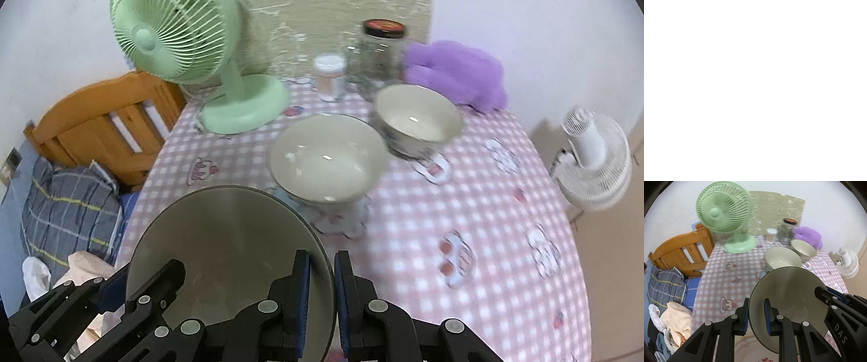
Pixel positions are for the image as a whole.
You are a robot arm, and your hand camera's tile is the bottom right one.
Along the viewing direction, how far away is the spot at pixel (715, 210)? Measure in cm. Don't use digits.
eighteen centimetres
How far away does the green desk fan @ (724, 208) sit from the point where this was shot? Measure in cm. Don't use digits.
seventeen centimetres
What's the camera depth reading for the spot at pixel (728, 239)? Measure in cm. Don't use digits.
forty-one centimetres
